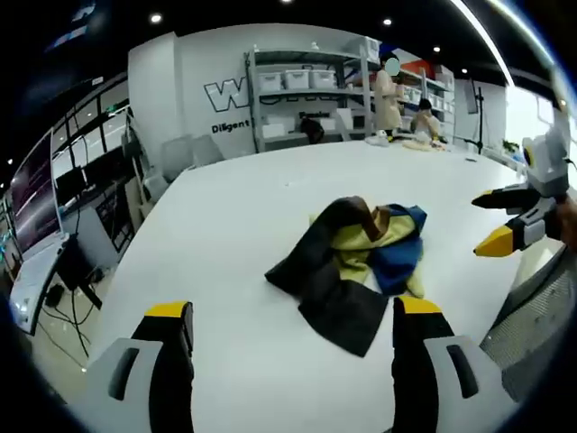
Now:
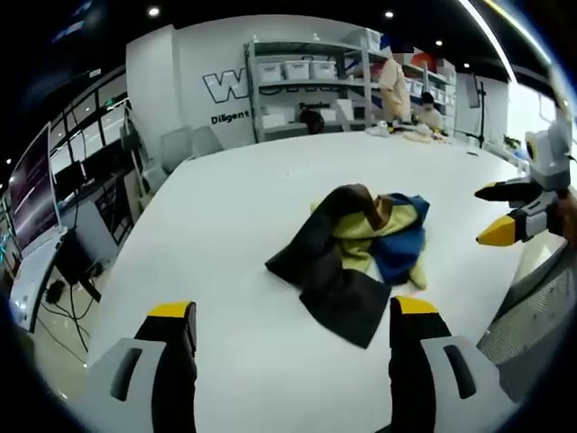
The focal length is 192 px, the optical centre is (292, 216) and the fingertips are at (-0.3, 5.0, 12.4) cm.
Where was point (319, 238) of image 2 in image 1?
[317, 250]
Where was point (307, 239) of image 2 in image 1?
[306, 251]
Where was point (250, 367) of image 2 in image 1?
[249, 374]
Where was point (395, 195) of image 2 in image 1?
[393, 206]
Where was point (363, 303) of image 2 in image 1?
[361, 313]
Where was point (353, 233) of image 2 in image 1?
[351, 244]
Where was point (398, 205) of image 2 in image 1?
[395, 216]
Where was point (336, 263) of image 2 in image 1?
[334, 274]
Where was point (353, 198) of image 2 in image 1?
[351, 211]
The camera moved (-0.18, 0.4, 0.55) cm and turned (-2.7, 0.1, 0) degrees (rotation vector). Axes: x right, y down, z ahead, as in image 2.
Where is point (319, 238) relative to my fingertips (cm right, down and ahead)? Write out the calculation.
In image 1: (317, 250)
Lens distortion: small
With the camera's turn undone = (317, 250) rotated by (2.7, -0.1, 0) degrees = (316, 241)
Shift in x = 316 - 319 = -3 px, too small to triangulate
Estimated depth ~ 22.5 cm
Right of the camera = (x - centre x) * depth / focal length = (319 - 292) * 22.5 / 192 = 3.2 cm
Down from the camera = (y - centre y) * depth / focal length = (238 - 216) * 22.5 / 192 = 2.6 cm
From the fingertips = (right, down, depth) - fingertips = (3.2, 2.6, 22.5) - (-0.3, 5.0, 12.4) = (3.5, -2.4, 10.1) cm
Would closing now pinch that exact spot? no
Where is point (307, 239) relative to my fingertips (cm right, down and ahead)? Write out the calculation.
In image 1: (306, 251)
Lens distortion: small
With the camera's turn undone = (306, 251) rotated by (2.7, -0.1, 0) degrees = (306, 242)
Shift in y = 242 - 239 = 3 px, too small to triangulate
Estimated depth ~ 21.9 cm
Right of the camera = (x - centre x) * depth / focal length = (307 - 292) * 21.9 / 192 = 1.7 cm
Down from the camera = (y - centre y) * depth / focal length = (239 - 216) * 21.9 / 192 = 2.6 cm
From the fingertips = (right, down, depth) - fingertips = (1.7, 2.6, 21.9) - (-0.3, 5.0, 12.4) = (2.0, -2.4, 9.5) cm
Would closing now pinch that exact spot? no
